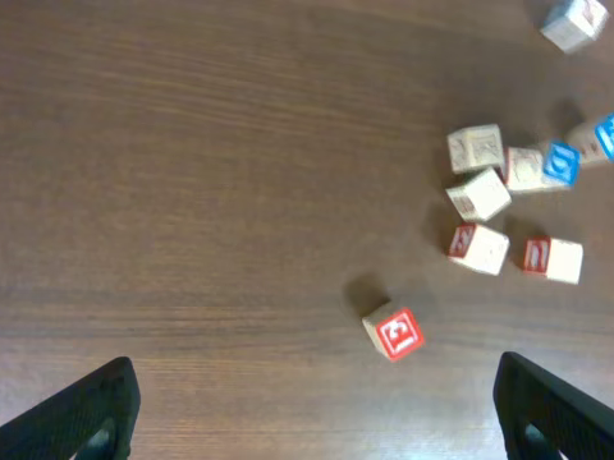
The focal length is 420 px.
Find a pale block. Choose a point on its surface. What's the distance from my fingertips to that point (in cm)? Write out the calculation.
Where the fingertips would meet: at (315, 377), depth ≈ 9.5 cm
Pale block: at (481, 197), depth ≈ 32.0 cm
Ahead = object depth - fingertip depth = 32.0 - 9.5 = 22.5 cm
Right of the fingertips ≈ 12.6 cm
Down from the fingertips ≈ -6.0 cm
Distance = √(ahead² + right² + down²) = √(22.5² + 12.6² + (-6.0)²) = 26.5 cm
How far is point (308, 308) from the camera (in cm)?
32.0
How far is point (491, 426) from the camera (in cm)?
35.1
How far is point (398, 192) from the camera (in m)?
0.337
